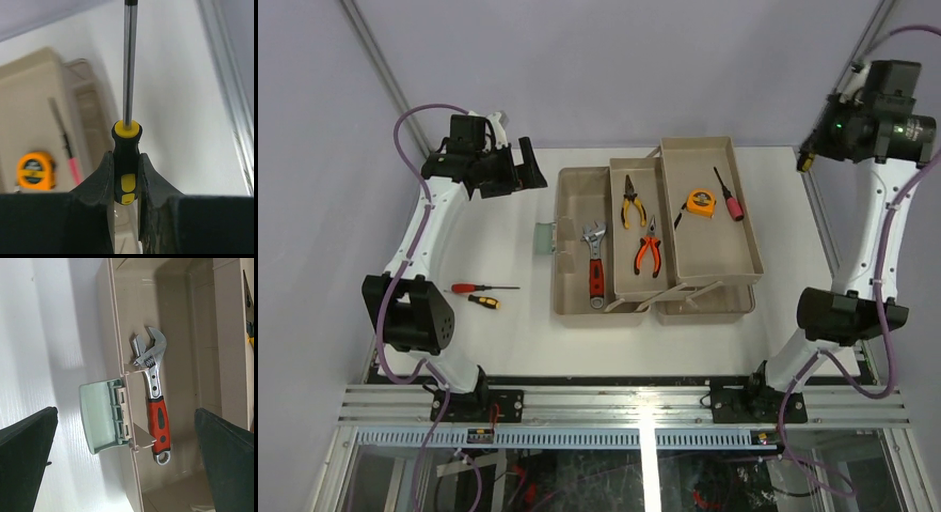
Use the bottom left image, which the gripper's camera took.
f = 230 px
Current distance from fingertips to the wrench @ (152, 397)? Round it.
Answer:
0.26 m in a straight line.
